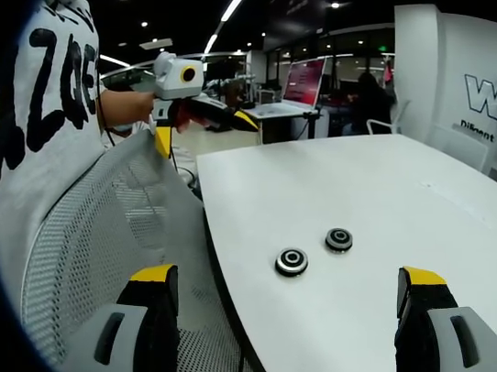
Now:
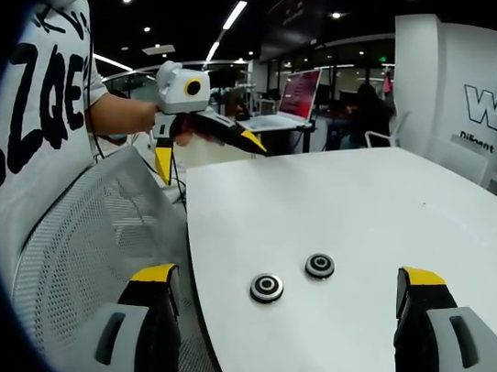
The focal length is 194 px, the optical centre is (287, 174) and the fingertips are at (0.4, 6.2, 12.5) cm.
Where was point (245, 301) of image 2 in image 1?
[271, 276]
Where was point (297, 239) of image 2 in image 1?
[312, 216]
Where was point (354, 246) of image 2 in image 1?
[367, 222]
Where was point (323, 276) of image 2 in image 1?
[342, 248]
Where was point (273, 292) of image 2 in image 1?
[299, 265]
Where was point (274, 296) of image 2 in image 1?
[299, 269]
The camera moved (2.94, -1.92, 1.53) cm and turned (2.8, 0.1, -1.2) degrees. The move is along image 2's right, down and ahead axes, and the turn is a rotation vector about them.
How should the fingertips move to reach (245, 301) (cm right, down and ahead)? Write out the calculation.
Same point in image 1: (271, 276)
Lens distortion: too large to triangulate
Depth by eye ≈ 20.8 cm
Right of the camera ≈ -5.5 cm
Down from the camera ≈ 16.6 cm
From the fingertips = (right, down, depth) − fingertips = (-5.5, 16.6, 20.8) − (0.4, 6.2, 12.5) = (-5.9, 10.4, 8.3) cm
If I closed now, would that point be between the fingertips? no
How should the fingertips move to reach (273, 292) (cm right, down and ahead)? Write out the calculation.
Same point in image 1: (299, 265)
Lens distortion: too large to triangulate
Depth by eye ≈ 21.0 cm
Right of the camera ≈ -1.8 cm
Down from the camera ≈ 14.8 cm
From the fingertips = (right, down, depth) − fingertips = (-1.8, 14.8, 21.0) − (0.4, 6.2, 12.5) = (-2.2, 8.6, 8.5) cm
If I closed now, would that point be between the fingertips? no
